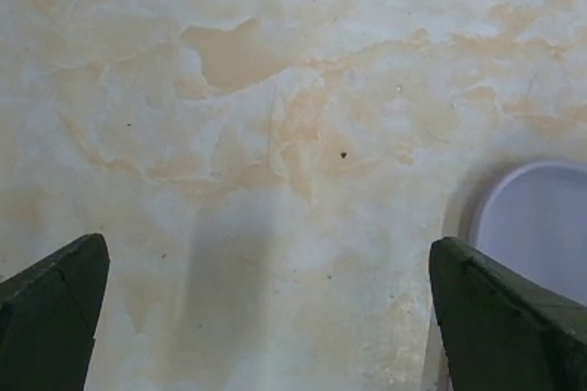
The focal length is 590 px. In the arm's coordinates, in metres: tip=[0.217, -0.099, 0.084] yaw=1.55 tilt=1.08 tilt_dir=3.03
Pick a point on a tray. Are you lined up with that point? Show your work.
Tray: at (527, 222)
Going straight down, the gripper lands at: (238, 267)
Offset right in the image ≈ 0.117 m
Offset up in the image ≈ 0.018 m
Image right, in the arm's axes = (cos(yaw), sin(yaw)) = (cos(1.55), sin(1.55)) = (0.021, 1.000)
Image up, in the arm's axes = (-sin(yaw), cos(yaw)) = (-1.000, 0.021)
Move = offset right × image right + offset up × image up = 0.117 × (0.021, 1.000) + 0.018 × (-1.000, 0.021) = (-0.016, 0.117) m
New position = tip + move = (0.217, -0.099) + (-0.016, 0.117) = (0.201, 0.018) m
Distance to move = √((-0.016)² + 0.117²) = 0.118 m
Lined up (within 0.02 m)? 0.118 ≥ 0.02, so no
